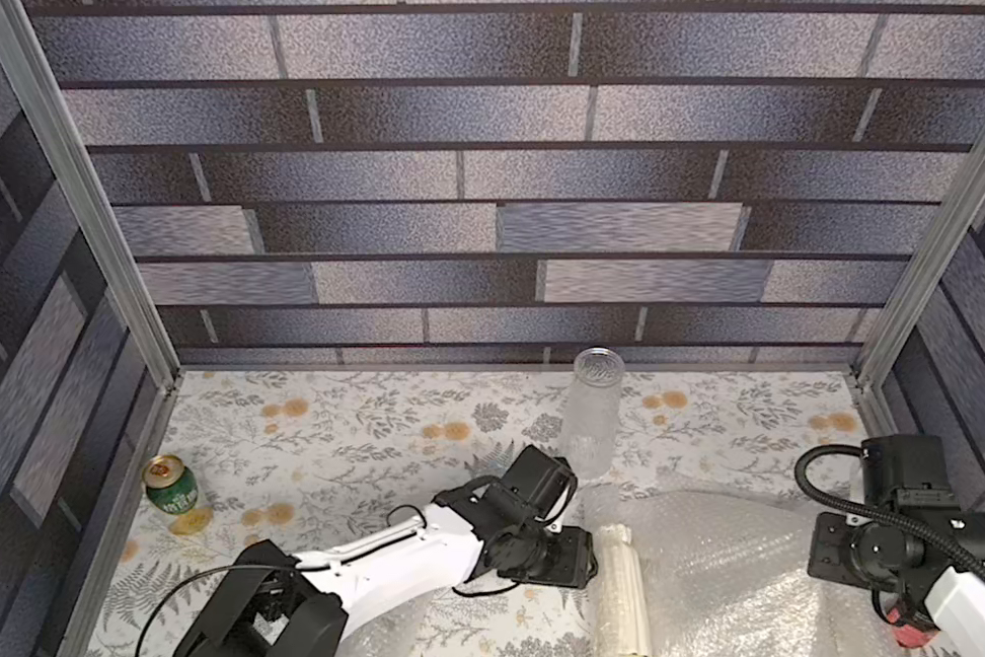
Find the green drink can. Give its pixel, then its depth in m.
(171, 486), 0.954 m
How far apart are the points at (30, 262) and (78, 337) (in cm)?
13.5
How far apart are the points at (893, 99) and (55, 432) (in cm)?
115.6
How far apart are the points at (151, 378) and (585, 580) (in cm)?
84.0
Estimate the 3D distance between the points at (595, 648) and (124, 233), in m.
0.876
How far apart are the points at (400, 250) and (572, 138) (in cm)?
29.9
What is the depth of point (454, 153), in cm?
98.8
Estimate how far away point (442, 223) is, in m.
1.068
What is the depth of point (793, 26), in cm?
87.0
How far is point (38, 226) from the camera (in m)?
0.925
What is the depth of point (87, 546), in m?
1.047
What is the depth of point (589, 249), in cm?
110.9
